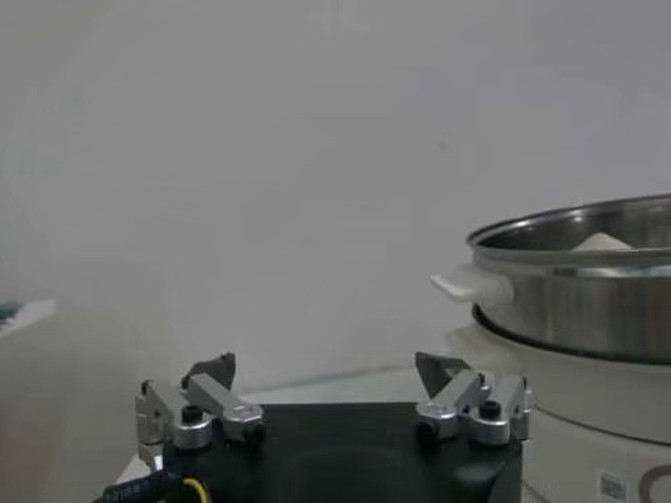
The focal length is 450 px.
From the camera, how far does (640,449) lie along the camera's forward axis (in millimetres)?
303

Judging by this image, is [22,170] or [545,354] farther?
[22,170]

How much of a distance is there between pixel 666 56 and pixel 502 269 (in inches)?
21.21

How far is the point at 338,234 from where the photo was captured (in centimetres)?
67.3

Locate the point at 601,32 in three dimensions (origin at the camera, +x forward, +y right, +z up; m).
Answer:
(0.657, 0.373, 0.308)

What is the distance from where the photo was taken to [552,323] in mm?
331

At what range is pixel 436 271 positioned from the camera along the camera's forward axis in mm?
686

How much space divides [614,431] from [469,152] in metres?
0.44

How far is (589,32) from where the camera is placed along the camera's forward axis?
2.152ft

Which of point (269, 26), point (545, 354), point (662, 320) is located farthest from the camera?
point (269, 26)

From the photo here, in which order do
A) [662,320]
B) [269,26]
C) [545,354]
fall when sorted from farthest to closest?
[269,26], [545,354], [662,320]

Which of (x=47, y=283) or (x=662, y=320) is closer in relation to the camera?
(x=662, y=320)

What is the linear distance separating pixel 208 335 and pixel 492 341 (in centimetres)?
44.9

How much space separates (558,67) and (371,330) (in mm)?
463

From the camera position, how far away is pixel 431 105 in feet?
2.15

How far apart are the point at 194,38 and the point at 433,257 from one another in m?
0.47

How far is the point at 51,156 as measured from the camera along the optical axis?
63.9cm

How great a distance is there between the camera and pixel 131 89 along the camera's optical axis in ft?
2.07

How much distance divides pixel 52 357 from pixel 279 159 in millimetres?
478

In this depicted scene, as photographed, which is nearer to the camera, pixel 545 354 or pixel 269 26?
pixel 545 354

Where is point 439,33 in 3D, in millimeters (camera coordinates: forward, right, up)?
(646, 145, 307)

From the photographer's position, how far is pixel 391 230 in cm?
67.5

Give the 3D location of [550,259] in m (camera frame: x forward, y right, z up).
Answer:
(0.320, 0.147, -0.005)
